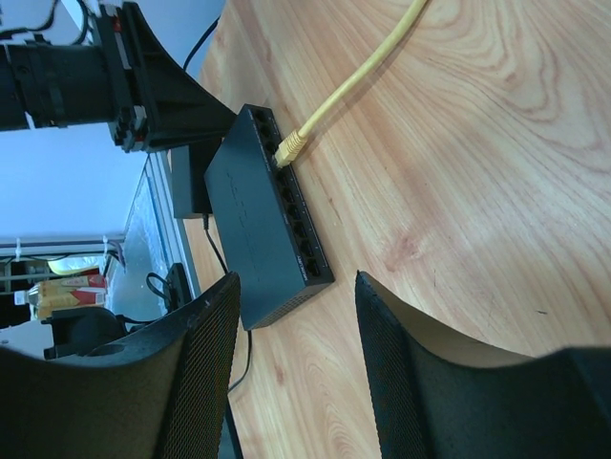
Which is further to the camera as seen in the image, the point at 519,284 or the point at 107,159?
the point at 107,159

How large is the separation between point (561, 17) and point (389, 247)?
0.421 feet

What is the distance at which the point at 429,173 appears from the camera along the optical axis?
0.19m

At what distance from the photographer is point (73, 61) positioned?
25.7cm

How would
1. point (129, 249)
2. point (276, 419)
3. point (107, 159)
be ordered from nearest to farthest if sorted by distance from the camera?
point (276, 419), point (107, 159), point (129, 249)

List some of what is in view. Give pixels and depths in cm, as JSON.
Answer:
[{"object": "switch", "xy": [256, 215], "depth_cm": 28.5}]

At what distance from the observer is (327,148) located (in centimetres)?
25.6

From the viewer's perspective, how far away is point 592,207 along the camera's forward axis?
0.451 ft

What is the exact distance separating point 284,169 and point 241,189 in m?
0.05

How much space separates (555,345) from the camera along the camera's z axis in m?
0.15

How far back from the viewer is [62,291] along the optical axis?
85.4cm

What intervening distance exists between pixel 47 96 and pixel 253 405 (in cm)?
30.4

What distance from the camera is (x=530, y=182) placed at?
154mm

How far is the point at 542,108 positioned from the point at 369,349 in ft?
0.40

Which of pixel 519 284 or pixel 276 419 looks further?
pixel 276 419

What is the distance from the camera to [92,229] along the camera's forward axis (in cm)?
69.3

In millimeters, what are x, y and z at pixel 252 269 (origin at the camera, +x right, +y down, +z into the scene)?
(-38, 33, 293)

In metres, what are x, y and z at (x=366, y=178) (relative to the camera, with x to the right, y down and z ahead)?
(0.040, -0.030, 0.228)
